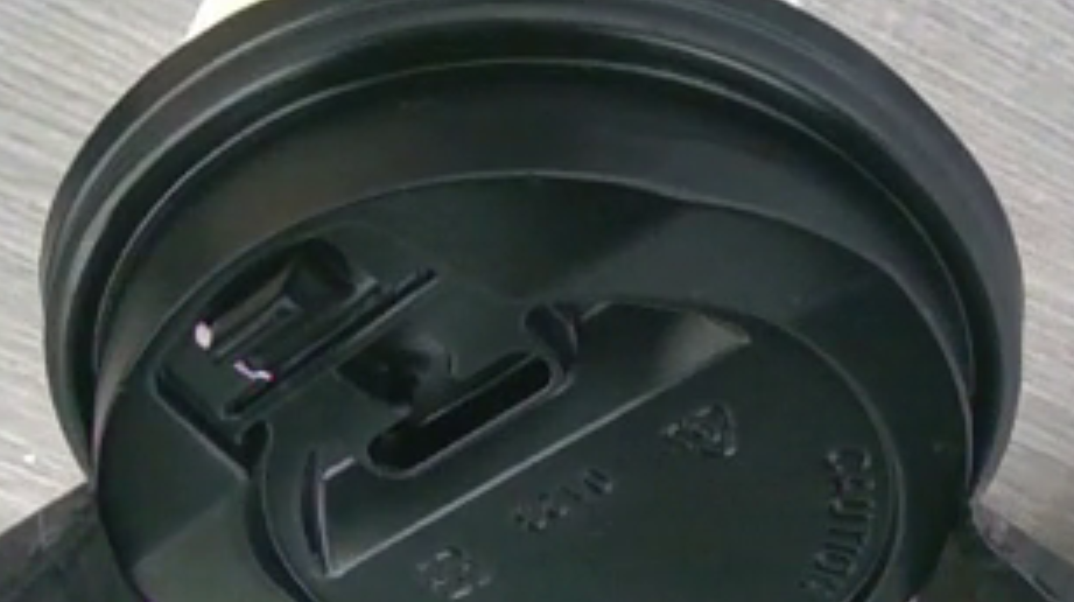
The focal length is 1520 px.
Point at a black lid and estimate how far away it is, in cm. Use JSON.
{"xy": [526, 274], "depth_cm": 10.7}
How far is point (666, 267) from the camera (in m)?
0.107
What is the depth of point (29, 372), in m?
0.334
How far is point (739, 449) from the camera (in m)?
0.119
